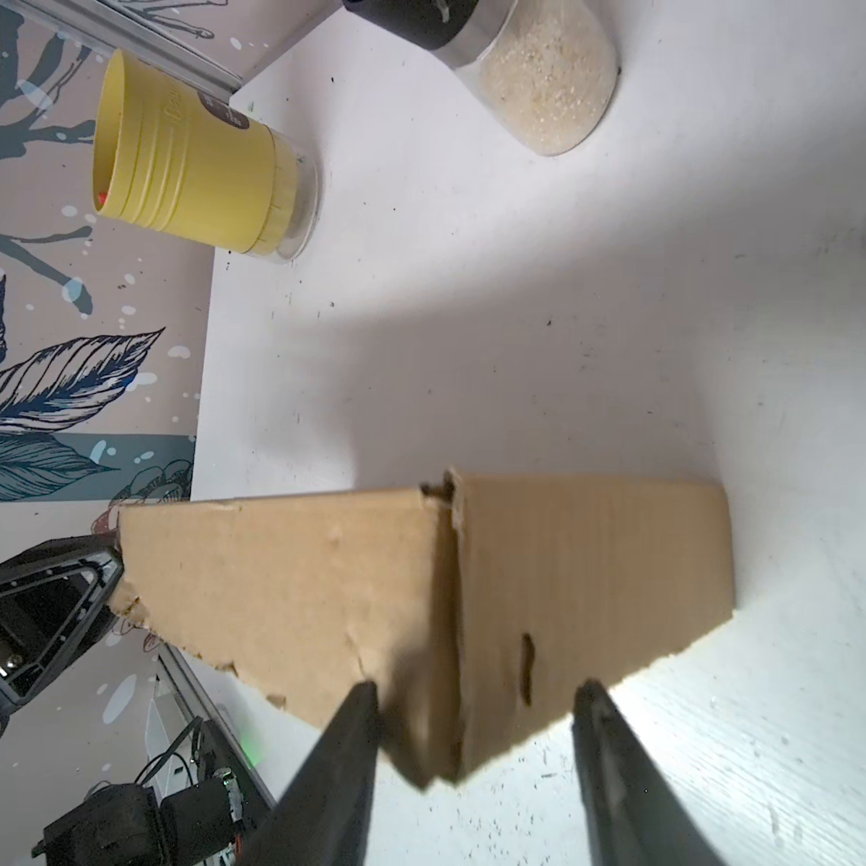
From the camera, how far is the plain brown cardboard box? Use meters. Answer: 0.095 m
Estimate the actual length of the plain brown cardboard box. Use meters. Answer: 0.212 m
